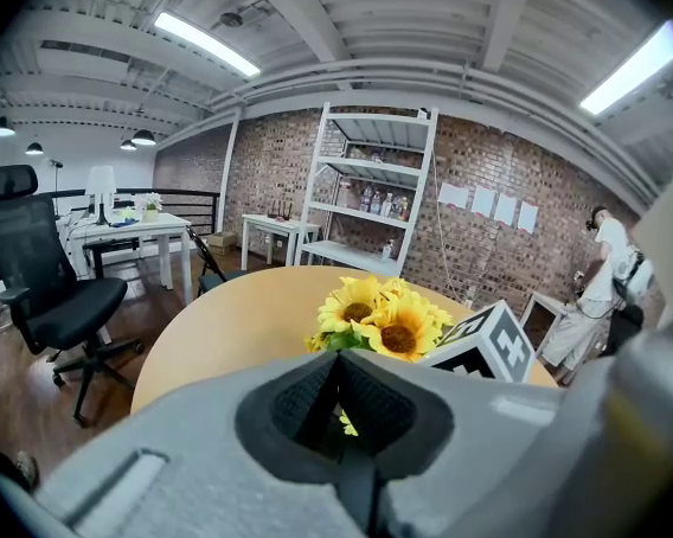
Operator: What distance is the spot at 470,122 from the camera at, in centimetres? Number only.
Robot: 133.2
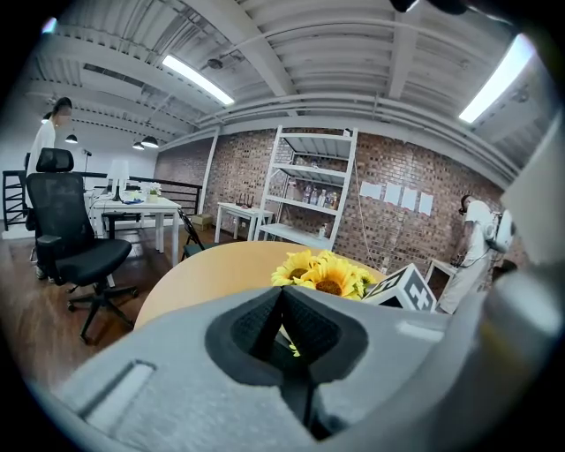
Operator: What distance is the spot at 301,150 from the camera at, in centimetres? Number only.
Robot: 201.4
